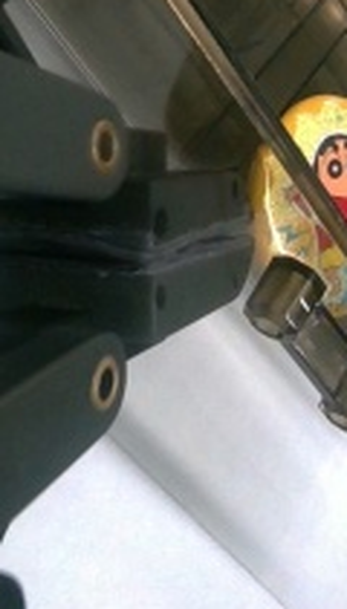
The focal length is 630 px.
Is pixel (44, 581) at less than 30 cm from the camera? Yes
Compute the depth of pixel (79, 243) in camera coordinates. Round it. 9 cm
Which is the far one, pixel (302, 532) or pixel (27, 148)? Pixel (302, 532)
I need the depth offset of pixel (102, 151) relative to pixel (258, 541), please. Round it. -15 cm
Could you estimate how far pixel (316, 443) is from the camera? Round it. 24 cm
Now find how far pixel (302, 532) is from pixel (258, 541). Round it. 2 cm
